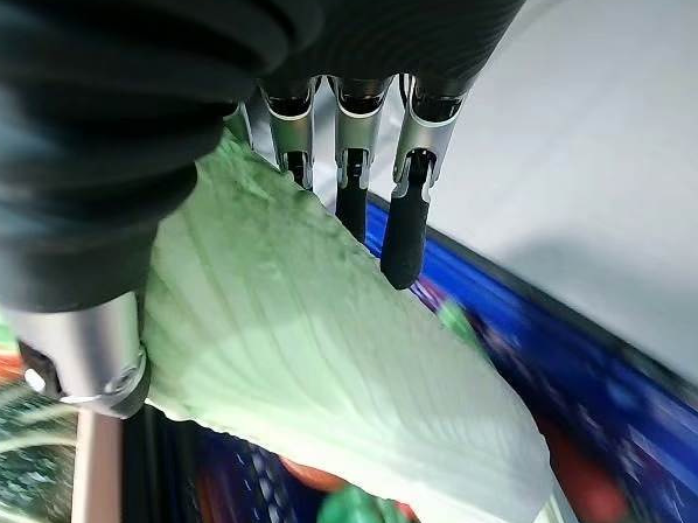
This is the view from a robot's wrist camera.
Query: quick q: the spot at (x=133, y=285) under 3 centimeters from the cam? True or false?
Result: false
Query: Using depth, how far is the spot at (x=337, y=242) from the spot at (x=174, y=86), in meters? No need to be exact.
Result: 0.07 meters
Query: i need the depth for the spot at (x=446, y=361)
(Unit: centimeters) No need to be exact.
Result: 14 centimeters
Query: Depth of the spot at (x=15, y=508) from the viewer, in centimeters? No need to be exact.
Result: 24 centimeters
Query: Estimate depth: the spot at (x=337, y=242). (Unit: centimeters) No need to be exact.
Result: 11 centimeters
